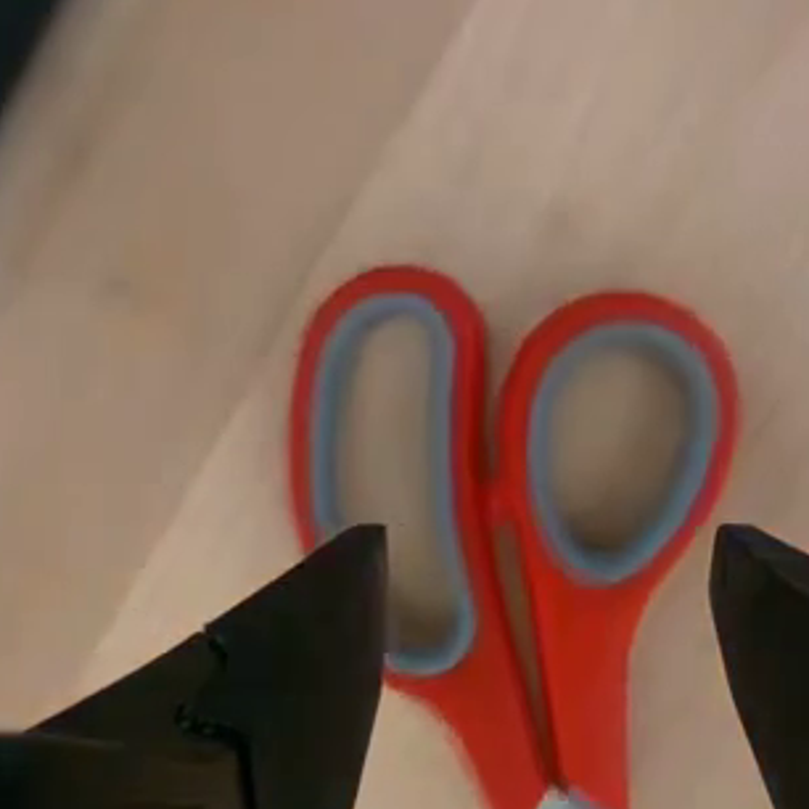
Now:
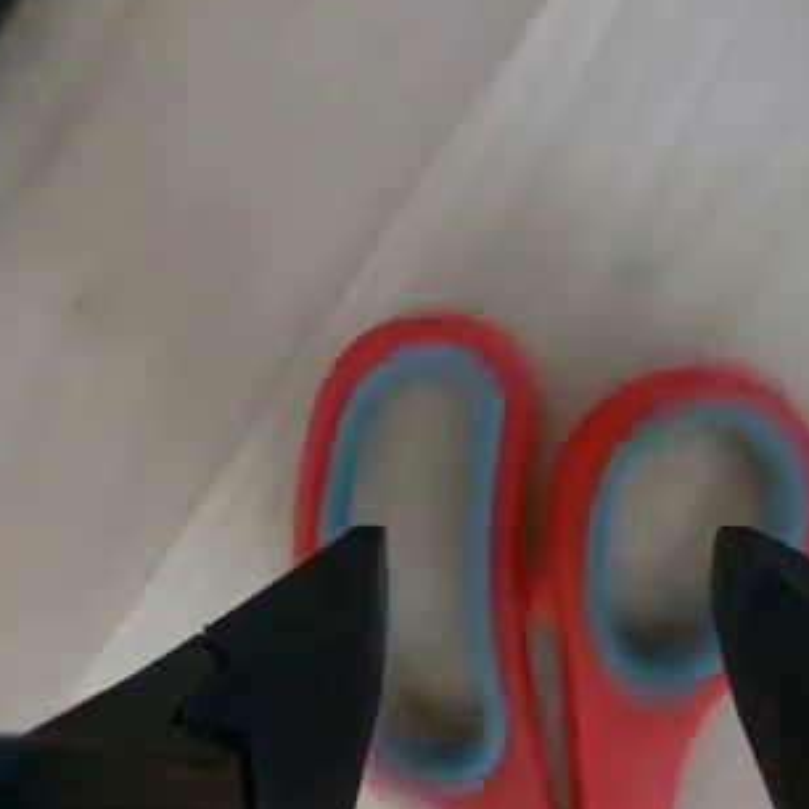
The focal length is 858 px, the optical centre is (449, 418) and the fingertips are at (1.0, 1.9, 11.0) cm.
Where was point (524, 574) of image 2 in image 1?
[482, 484]
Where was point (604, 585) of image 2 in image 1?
[551, 489]
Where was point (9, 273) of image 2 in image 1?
[44, 265]
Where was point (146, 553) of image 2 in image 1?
[167, 495]
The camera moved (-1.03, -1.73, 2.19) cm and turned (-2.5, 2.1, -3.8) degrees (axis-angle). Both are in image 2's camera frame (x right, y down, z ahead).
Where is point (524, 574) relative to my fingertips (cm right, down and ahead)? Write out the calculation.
Match in image 1: (482, 484)
Lens distortion: small
Without the rotation = (482, 484) rotated by (2.5, -2.1, 3.8) degrees = (447, 447)
Shift in y = 447 - 574 = -127 px
Pixels from centre = 447 - 418 = 29 px
Depth = (focal length * move down - pixels from centre * move ahead) / shift = (858 * (-1.73) - 29 * 2.19) / (-127) = (-1484.34 - 63.51) / (-127) = -1547.85 / (-127) = 12.2 cm
Right of the camera = (x - centre x) * depth / focal length = (524 - 449) * 12.2 / 858 = 1.1 cm
Down from the camera = (y - centre y) * depth / focal length = (574 - 418) * 12.2 / 858 = 2.2 cm
From the fingertips = (right, down, depth) - fingertips = (1.1, 2.2, 12.2) - (1.0, 1.9, 11.0) = (0.1, 0.3, 1.2) cm
Between the fingers? maybe
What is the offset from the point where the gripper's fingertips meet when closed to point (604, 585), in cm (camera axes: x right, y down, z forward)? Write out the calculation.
Match in image 1: (551, 489)
Lens distortion: small
Without the rotation = (551, 489) rotated by (2.5, -2.1, 3.8) degrees = (515, 457)
Shift in y = 457 - 585 = -128 px
Pixels from centre = 457 - 418 = 39 px
Depth = (focal length * move down - pixels from centre * move ahead) / shift = (858 * (-1.73) - 39 * 2.19) / (-128) = (-1484.34 - 85.41) / (-128) = -1569.75 / (-128) = 12.3 cm
Right of the camera = (x - centre x) * depth / focal length = (604 - 449) * 12.3 / 858 = 2.2 cm
Down from the camera = (y - centre y) * depth / focal length = (585 - 418) * 12.3 / 858 = 2.4 cm
From the fingertips = (right, down, depth) - fingertips = (2.2, 2.4, 12.3) - (1.0, 1.9, 11.0) = (1.2, 0.5, 1.3) cm
Between the fingers? maybe
